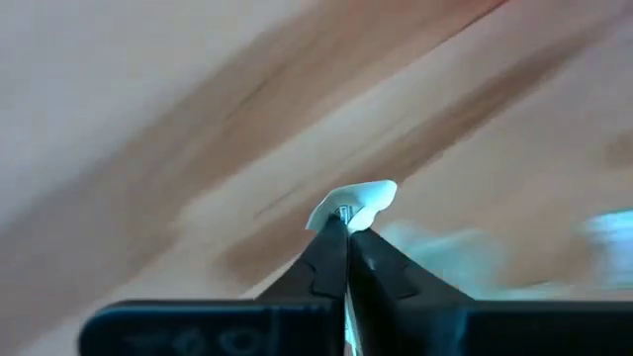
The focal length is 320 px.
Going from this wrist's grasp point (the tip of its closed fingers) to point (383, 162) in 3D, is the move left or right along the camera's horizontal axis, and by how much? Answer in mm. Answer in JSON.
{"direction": "right", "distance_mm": 20}

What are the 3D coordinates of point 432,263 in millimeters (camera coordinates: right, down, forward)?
(56, 41, 157)

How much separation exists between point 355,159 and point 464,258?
77 mm

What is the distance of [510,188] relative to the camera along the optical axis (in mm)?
168

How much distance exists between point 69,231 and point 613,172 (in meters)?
0.275

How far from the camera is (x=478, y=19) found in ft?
0.519

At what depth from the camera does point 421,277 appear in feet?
0.225

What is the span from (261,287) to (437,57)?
13.5 centimetres

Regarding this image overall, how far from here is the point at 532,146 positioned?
0.170 m

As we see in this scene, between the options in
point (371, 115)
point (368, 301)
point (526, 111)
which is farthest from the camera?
point (526, 111)

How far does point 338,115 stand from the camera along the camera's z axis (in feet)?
0.472

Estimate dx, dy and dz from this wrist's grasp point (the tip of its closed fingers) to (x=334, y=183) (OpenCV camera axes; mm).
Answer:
(-3, -18, 35)

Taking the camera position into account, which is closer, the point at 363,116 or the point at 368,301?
the point at 368,301

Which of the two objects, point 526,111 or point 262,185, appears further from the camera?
point 526,111

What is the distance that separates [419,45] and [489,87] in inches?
1.70

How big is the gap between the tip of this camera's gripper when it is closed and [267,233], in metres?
0.044

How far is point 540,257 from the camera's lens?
0.174m

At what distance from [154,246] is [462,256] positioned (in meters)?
0.143

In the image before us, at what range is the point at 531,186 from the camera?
6.72 inches

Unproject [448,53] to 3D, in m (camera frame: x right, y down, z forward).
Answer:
(0.063, -0.062, 0.155)

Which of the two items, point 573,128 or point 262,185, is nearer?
point 262,185

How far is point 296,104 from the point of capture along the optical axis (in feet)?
0.456

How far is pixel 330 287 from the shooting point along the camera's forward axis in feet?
0.208

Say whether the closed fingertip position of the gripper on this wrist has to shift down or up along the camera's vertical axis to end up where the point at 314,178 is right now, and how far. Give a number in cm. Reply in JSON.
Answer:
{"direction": "up", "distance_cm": 2.0}

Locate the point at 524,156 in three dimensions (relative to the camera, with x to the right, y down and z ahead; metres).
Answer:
(0.109, -0.013, 0.169)

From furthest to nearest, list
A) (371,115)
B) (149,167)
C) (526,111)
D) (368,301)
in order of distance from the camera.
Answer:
(526,111) → (371,115) → (149,167) → (368,301)

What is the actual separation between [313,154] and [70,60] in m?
0.099
